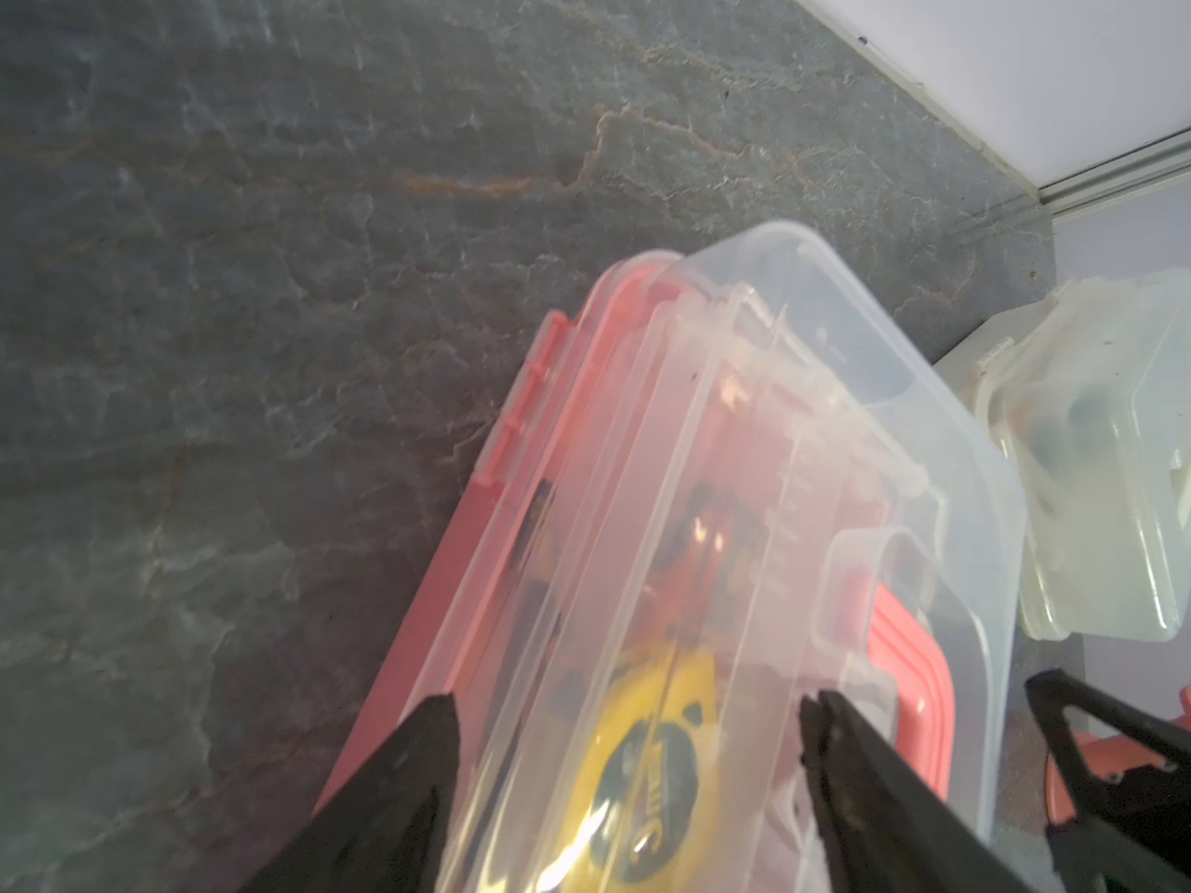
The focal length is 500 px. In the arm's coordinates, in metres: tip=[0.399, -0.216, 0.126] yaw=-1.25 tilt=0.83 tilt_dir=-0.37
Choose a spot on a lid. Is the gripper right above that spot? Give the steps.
Lid: pixel (1099, 401)
Where the gripper would land: (452, 621)
Offset right in the image ≈ 0.275 m
Offset up in the image ≈ 0.088 m
Image right, in the arm's axes = (cos(yaw), sin(yaw)) = (cos(-1.25), sin(-1.25)) = (0.315, -0.949)
Image up, in the arm's axes = (-sin(yaw), cos(yaw)) = (0.949, 0.315)
Move = offset right × image right + offset up × image up = 0.275 × (0.315, -0.949) + 0.088 × (0.949, 0.315) = (0.170, -0.233) m
Target = tip + move = (0.399, -0.216) + (0.170, -0.233) = (0.569, -0.449) m
Length of the move = √(0.170² + (-0.233)²) = 0.288 m
Lined up (within 0.02 m)? 0.288 ≥ 0.02, so no
